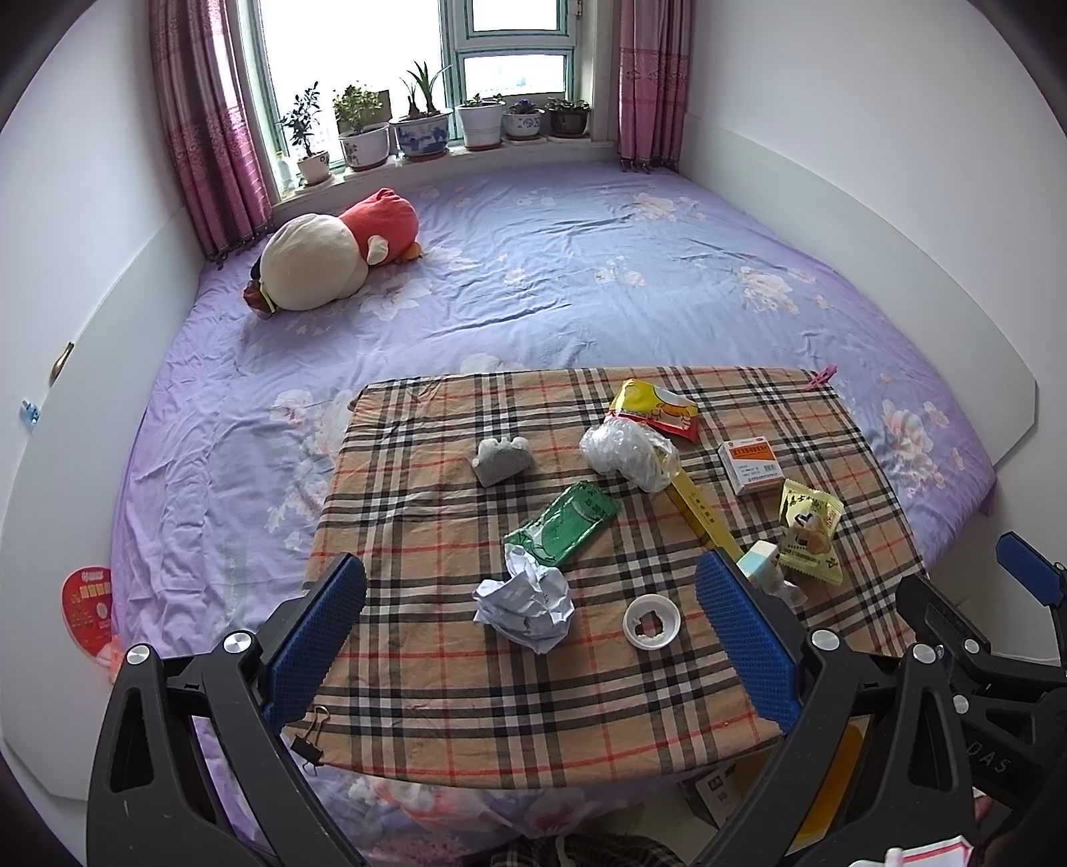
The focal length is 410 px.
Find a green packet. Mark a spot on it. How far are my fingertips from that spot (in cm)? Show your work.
Where the fingertips would meet: at (530, 545), depth ≈ 13.1 cm
Green packet: at (579, 510), depth ≈ 31.4 cm
Forward = object depth − fingertip depth = 31.4 − 13.1 = 18.3 cm
Right of the fingertips ≈ 3.8 cm
Down from the fingertips ≈ 2.1 cm
Straight-line distance = √(forward² + right² + down²) = √(18.3² + 3.8² + 2.1²) = 18.8 cm
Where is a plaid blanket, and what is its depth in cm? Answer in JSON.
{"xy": [427, 696], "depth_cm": 22.9}
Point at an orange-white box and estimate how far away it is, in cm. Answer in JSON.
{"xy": [750, 461], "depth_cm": 32.6}
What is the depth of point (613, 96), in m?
1.301
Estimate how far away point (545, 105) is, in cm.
138.5
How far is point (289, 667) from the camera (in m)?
0.065
